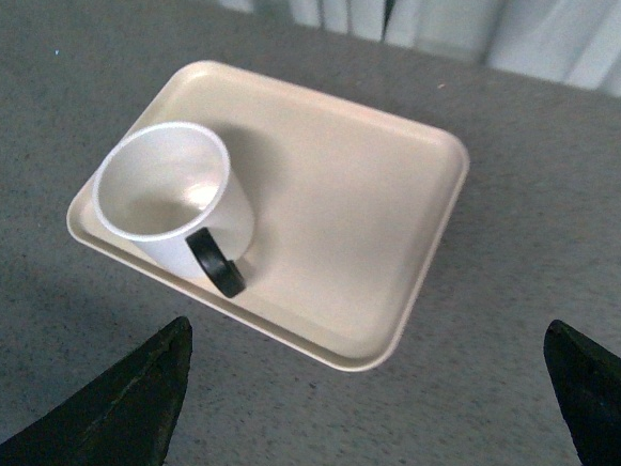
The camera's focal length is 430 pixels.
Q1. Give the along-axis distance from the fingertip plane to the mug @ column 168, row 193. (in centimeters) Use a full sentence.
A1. The fingertips would come level with the mug @ column 168, row 193 after a forward move of 25.1 cm.

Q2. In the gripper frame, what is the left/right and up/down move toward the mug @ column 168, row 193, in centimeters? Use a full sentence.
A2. To center the mug @ column 168, row 193 on the tool axis, the gripper moves 14.8 cm to the left and 7.9 cm down.

